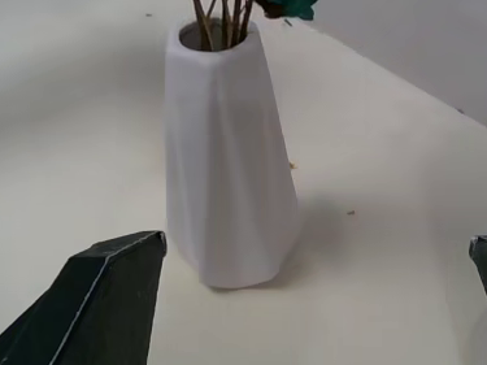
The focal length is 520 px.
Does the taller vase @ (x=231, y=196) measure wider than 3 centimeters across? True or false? True
